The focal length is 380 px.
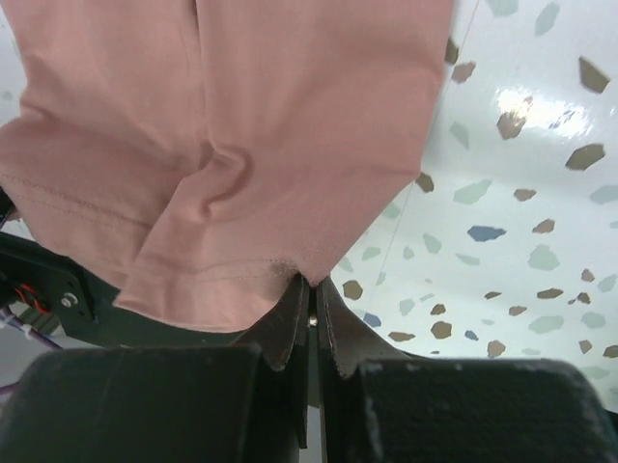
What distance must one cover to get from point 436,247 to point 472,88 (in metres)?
0.094

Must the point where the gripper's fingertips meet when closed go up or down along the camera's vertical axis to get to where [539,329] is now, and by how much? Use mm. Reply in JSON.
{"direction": "down", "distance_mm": 43}

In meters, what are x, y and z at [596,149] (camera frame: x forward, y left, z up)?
(0.176, -0.131, 0.042)

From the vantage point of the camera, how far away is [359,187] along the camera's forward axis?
186 millimetres

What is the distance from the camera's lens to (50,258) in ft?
1.058

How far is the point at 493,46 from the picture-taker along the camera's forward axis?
162 mm

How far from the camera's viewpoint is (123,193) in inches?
8.26

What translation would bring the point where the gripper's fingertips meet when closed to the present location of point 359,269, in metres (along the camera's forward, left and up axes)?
(0.106, -0.030, -0.004)

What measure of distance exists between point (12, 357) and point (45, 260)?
268 millimetres

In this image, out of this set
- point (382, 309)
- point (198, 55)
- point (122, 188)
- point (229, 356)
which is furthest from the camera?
point (382, 309)

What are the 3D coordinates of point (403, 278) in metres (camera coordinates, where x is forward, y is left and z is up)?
(0.251, -0.057, -0.027)

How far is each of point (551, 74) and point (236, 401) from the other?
19.0 cm

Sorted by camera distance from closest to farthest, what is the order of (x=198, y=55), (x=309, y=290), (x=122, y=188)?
1. (x=309, y=290)
2. (x=198, y=55)
3. (x=122, y=188)

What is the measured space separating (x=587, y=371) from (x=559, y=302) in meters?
0.072

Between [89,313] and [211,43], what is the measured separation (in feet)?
0.953

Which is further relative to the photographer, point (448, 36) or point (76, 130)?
point (76, 130)

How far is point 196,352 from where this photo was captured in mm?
34

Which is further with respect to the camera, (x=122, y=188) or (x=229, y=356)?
(x=122, y=188)

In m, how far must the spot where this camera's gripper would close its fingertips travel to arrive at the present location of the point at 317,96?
0.093

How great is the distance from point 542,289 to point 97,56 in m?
0.288

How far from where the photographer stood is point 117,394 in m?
0.031

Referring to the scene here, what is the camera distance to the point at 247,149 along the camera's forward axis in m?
0.206

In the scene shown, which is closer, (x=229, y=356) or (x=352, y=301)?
(x=229, y=356)

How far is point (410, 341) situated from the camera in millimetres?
287

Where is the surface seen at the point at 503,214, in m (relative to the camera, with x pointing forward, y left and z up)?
(0.207, -0.102, 0.013)

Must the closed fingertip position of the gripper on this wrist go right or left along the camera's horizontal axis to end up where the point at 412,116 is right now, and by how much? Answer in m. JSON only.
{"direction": "right", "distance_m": 0.046}

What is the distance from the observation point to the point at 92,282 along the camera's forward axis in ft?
1.089
